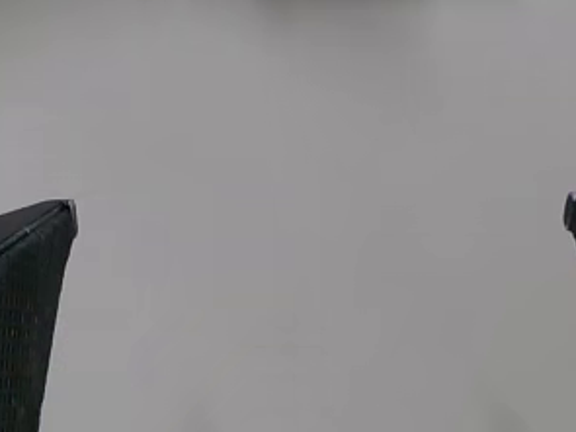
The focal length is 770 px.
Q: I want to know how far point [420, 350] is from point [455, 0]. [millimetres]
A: Approximately 154 millimetres.
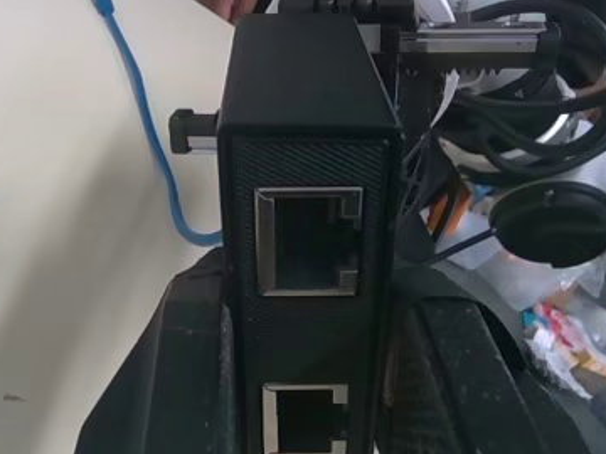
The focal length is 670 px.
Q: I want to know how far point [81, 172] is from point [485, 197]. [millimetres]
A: Approximately 210 millimetres.
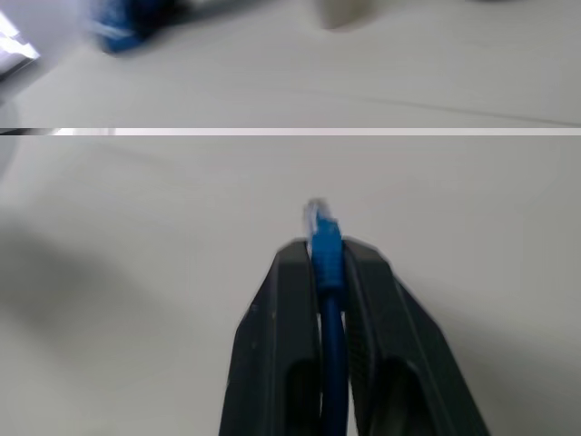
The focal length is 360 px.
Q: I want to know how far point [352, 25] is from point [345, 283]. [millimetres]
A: Approximately 318 millimetres.
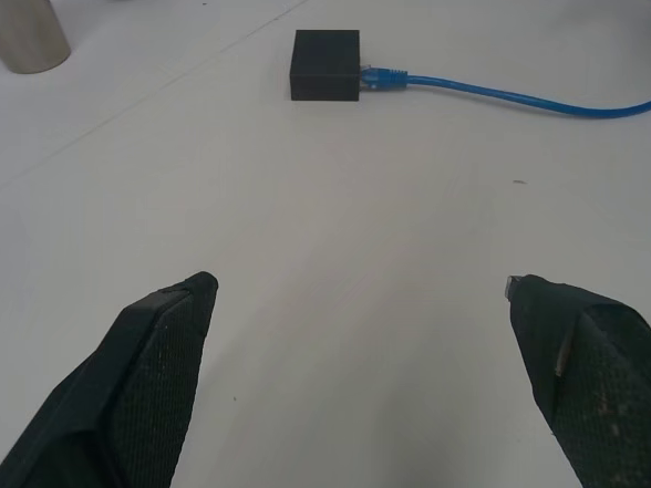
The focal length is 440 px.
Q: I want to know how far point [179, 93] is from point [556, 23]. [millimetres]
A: Approximately 282 millimetres.
